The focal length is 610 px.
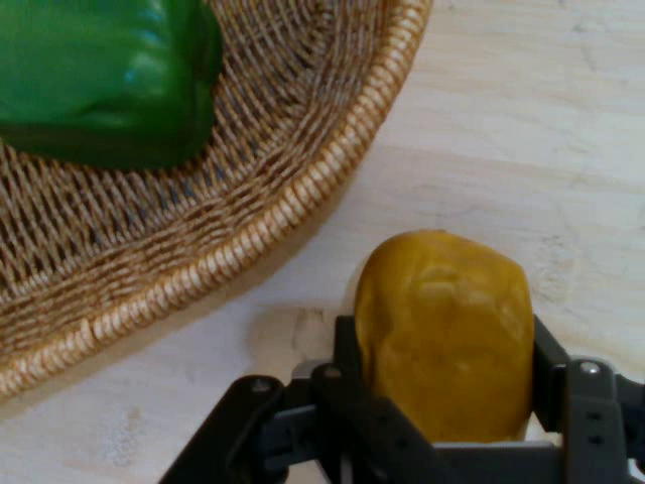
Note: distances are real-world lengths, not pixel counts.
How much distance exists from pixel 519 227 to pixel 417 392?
11.0cm

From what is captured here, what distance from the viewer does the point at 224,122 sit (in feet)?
0.816

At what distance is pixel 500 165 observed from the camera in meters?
0.244

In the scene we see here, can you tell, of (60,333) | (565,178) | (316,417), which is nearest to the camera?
(316,417)

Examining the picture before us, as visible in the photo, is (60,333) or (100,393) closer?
(60,333)

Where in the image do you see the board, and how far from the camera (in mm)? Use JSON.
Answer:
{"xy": [524, 151], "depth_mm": 244}

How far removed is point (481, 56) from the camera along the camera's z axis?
0.823 feet

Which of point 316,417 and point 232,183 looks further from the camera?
point 232,183

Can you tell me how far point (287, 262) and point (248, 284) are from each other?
0.061 ft

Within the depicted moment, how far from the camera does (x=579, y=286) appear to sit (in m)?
0.234

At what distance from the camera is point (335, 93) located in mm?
235

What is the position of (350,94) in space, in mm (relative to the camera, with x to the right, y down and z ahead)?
(10, -55, 228)

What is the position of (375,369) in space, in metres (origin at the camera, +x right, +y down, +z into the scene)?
(0.013, 0.033, 0.158)

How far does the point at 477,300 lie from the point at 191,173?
140mm

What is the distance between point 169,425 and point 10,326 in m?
0.076

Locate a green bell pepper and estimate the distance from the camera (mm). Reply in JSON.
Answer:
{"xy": [101, 81], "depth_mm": 198}

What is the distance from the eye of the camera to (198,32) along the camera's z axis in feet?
0.716

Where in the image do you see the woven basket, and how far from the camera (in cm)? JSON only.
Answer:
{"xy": [252, 231], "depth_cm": 17.6}

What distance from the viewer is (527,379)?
0.155m

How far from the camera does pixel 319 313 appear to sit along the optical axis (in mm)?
244
